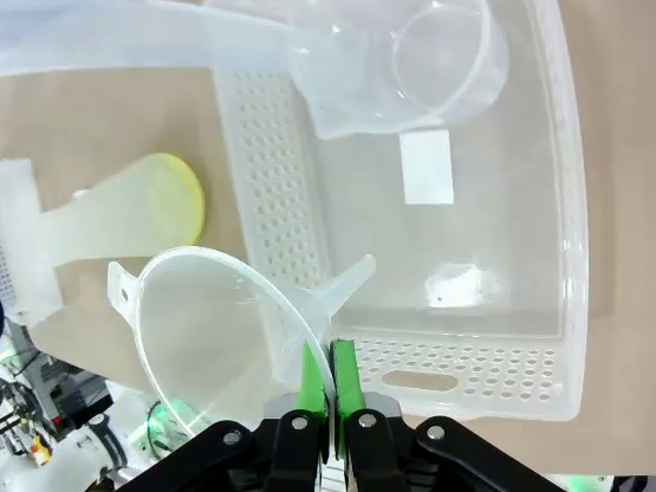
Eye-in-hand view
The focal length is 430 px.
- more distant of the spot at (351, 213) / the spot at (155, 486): spot at (351, 213)
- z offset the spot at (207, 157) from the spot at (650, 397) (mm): 146
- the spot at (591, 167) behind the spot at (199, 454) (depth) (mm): 148
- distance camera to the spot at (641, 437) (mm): 251
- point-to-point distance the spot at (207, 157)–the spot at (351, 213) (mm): 156
